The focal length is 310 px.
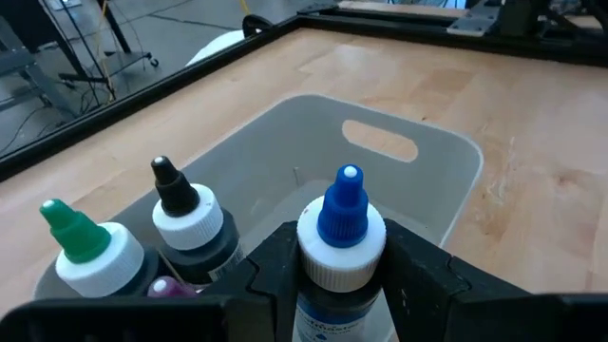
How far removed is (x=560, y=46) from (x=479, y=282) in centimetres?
45.1

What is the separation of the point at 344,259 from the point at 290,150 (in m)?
0.17

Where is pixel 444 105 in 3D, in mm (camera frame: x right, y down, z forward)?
(152, -76, 339)

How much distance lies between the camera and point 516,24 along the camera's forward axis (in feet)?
1.30

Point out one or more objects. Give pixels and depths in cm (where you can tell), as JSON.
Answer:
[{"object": "pale grey tray", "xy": [408, 156]}, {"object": "white collar", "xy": [334, 267], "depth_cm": 8.5}, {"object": "blue-capped food coloring bottle", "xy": [343, 223], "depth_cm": 8.3}]

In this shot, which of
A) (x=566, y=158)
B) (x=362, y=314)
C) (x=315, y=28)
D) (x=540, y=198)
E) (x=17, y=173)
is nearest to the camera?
(x=362, y=314)

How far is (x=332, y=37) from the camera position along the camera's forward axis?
543mm

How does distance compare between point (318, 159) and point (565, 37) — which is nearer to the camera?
point (318, 159)

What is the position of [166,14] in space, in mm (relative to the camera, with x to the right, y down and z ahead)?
(-1956, -2241, 4273)

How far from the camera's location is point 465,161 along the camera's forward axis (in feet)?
0.55

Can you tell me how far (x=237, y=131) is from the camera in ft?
0.67

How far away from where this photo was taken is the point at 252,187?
23.4 cm

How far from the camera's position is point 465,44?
0.43m

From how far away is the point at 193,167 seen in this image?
19.0 cm

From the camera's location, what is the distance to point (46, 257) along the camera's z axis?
25.0 centimetres

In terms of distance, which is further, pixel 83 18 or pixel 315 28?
pixel 83 18

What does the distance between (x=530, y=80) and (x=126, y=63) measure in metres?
3.38

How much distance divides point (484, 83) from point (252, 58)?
350 millimetres
